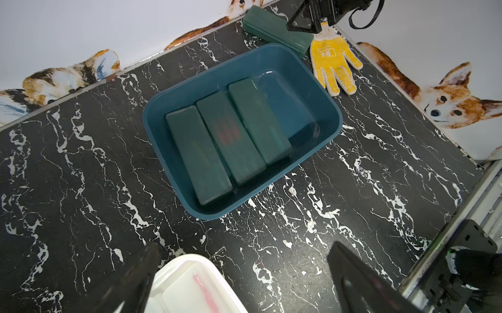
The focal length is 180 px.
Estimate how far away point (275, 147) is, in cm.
36.4
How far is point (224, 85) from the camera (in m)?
0.409
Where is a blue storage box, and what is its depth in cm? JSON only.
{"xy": [306, 110], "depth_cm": 42.2}
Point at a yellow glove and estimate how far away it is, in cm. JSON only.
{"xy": [330, 50], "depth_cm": 49.7}
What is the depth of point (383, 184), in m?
0.401
